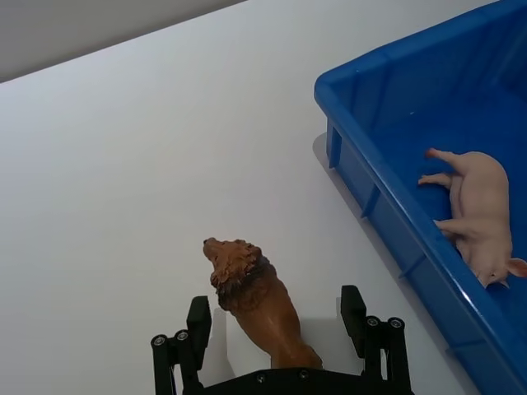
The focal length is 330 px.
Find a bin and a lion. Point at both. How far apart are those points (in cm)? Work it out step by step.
Bin: at (395, 239), depth ≈ 19.3 cm
Lion: at (259, 300), depth ≈ 15.2 cm
Difference across the image ≈ 8.4 cm
Depth difference = 19.3 − 15.2 = 4.1 cm
Total distance = √(difference across the image² + depth difference²) = √(8.4² + 4.1²) = 9.3 cm
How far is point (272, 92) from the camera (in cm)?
29.3
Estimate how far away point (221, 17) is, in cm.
35.0
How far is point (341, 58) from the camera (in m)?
0.306
